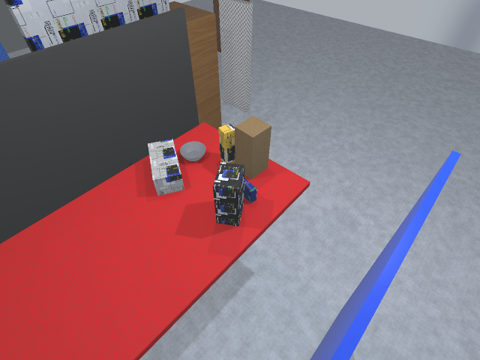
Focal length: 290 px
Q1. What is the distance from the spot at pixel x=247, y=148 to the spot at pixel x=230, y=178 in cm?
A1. about 20.8 centimeters

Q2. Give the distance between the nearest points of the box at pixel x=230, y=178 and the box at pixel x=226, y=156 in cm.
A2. about 18.3 centimeters

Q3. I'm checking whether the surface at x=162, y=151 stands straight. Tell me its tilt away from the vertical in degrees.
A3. about 90 deg

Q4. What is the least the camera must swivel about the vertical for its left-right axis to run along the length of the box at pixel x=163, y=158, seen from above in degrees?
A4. about 73 deg

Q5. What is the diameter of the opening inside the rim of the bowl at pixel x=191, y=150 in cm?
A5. about 10.8 centimeters

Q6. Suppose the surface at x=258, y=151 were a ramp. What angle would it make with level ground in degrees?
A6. about 90 deg

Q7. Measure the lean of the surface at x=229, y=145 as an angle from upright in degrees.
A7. about 0 deg

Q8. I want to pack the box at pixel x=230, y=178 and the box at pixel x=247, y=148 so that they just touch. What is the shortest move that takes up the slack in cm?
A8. about 12.2 centimeters

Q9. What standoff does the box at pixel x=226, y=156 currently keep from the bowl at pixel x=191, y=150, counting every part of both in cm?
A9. about 6.5 centimeters

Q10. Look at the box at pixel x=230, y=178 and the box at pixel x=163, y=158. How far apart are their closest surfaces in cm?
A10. about 16.1 centimeters

